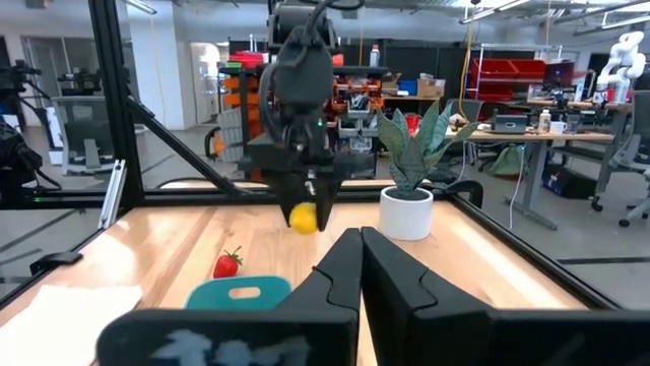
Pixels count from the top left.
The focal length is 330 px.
- If you stretched a string from the point at column 620, row 161 straight to the point at column 337, row 168, how long would it be in m? No need to be exact.
- 3.2 m
- Depth to the point at column 220, row 42, please. Give it in m. No need to be exact.
- 4.4 m
- So how far away from us is the point at column 40, row 181 in this picture in m? No need to be exact.
- 0.7 m
- Which of the point at column 300, row 263 and the point at column 466, row 92 is at the front, depth-wise?
- the point at column 300, row 263
- Work out how far the point at column 620, row 161 is from the camera's viewpoint. Give it in m. No need to be exact.
- 2.6 m
- Which is at less depth: the point at column 600, row 26 or the point at column 337, row 168?
- the point at column 337, row 168
